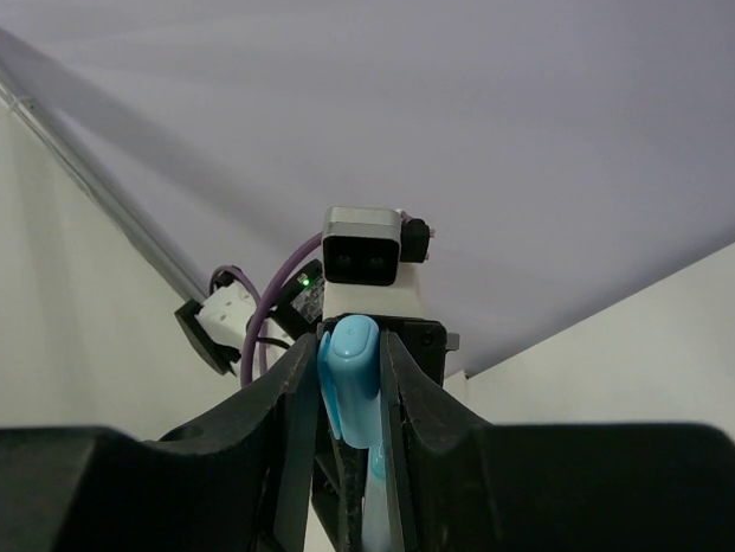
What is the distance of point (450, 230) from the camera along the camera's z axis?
0.715 m

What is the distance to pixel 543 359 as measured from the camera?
690mm

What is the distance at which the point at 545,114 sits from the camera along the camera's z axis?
0.628 metres

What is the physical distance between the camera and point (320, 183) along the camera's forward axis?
713mm

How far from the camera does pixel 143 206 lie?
78.5cm

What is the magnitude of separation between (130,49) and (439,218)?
0.515 m

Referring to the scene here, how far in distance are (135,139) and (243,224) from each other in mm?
213

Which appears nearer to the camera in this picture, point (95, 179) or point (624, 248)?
point (624, 248)

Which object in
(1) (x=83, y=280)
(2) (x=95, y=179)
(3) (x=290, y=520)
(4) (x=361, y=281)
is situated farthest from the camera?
(1) (x=83, y=280)

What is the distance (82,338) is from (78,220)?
0.218m

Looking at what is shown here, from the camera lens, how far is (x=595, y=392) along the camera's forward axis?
1.869 ft

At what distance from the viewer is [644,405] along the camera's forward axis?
0.510 metres

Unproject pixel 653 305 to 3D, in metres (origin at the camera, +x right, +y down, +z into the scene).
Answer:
(0.388, 0.039, 0.628)

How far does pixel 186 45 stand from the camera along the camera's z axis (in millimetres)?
661

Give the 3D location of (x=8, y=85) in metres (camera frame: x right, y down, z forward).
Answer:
(-0.510, -0.270, 0.661)

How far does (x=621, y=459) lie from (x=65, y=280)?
36.27 inches

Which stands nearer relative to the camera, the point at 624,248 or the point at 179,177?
the point at 624,248

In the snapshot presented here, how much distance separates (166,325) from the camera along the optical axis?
795 millimetres

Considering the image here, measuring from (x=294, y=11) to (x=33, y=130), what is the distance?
1.388 feet

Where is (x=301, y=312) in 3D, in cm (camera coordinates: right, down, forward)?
(-4.6, 2.5, 32.8)

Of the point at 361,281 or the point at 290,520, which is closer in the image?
the point at 290,520

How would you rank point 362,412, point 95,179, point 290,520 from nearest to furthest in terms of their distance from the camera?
point 290,520 → point 362,412 → point 95,179

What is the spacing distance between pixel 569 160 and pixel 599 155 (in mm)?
38
